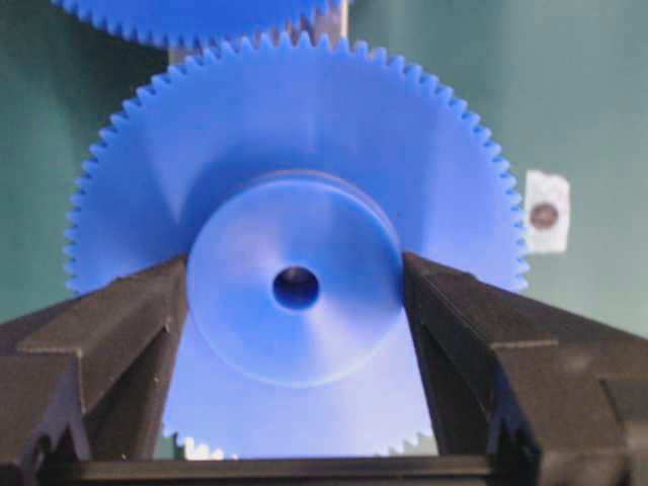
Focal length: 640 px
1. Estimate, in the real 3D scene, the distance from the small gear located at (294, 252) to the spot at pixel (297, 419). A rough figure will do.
Estimated: 5 cm.
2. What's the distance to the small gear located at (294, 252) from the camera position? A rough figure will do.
14 cm.
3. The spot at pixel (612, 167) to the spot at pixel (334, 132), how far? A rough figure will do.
Best guess: 16 cm.
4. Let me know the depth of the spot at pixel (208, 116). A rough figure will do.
Looks like 14 cm.
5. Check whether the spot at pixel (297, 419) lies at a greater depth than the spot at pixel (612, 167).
no
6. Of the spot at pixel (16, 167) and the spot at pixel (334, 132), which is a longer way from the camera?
The spot at pixel (16, 167).
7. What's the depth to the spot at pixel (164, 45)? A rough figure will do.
It's 21 cm away.
